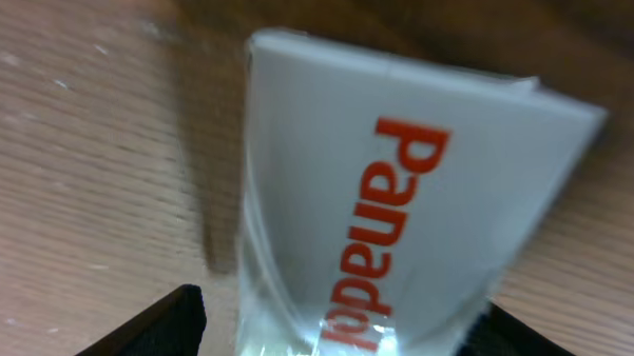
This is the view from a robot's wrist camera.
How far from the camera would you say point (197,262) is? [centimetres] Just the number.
10.2
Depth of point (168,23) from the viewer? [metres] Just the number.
0.071
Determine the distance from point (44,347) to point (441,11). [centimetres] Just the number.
17.2
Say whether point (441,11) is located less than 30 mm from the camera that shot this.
no
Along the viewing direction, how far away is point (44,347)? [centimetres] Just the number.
12.8
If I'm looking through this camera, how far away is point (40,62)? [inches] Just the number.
3.0
